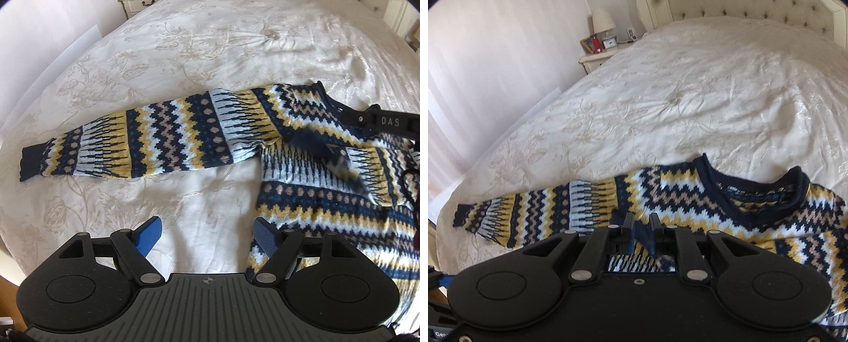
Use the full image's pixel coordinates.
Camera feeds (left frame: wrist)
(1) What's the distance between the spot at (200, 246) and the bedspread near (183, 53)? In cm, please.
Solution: Roughly 36.8 cm
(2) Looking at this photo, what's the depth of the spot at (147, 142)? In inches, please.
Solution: Roughly 10.4 in
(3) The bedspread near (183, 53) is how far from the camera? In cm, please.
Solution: Roughly 35.1 cm
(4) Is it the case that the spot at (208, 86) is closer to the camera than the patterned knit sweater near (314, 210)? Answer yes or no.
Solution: No
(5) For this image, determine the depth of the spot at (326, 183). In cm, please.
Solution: Roughly 24.0 cm
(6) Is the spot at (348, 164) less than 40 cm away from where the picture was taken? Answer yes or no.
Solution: Yes
